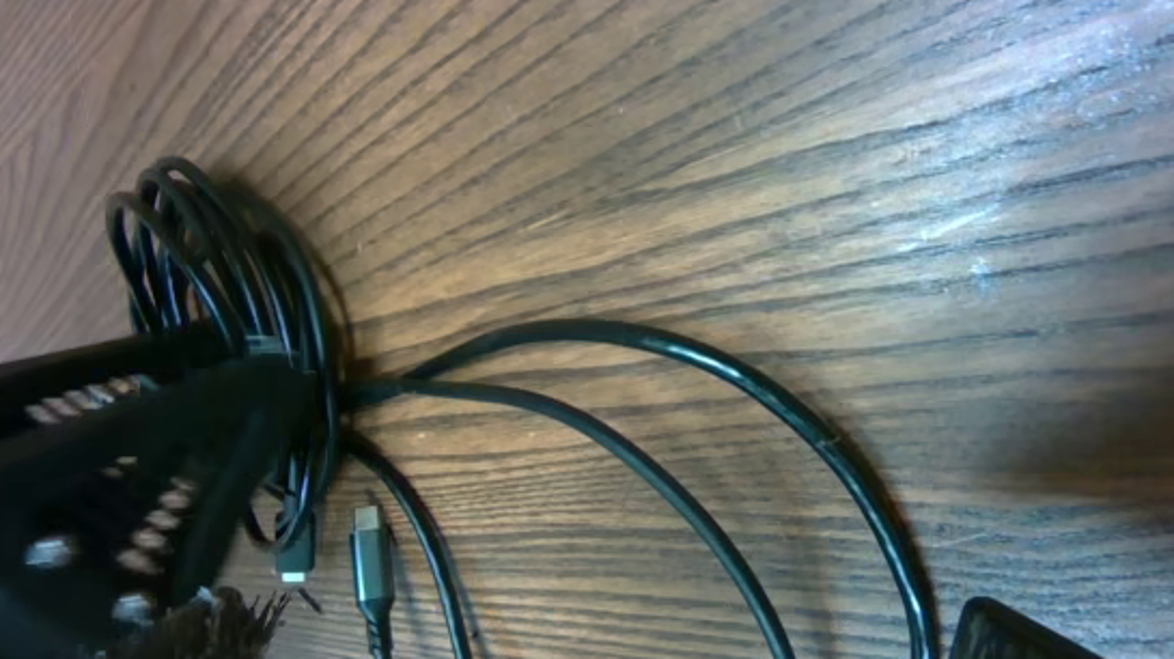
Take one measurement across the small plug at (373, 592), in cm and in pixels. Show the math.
Real span ≈ 4.2 cm
Endpoints: (369, 506), (376, 646)
Apparent span = √((376 - 369)² + (646 - 506)²) = 140 px
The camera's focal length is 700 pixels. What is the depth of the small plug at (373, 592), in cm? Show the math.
Distance = focal length × real span / apparent span = 700 × 4.2 / 140 = 21.0 cm
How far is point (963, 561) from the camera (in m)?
0.123
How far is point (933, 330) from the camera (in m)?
0.118
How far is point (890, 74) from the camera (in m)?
0.115
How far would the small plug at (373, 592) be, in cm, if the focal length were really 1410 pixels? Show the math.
Distance = focal length × real span / apparent span = 1410 × 4.2 / 140 = 42.3 cm
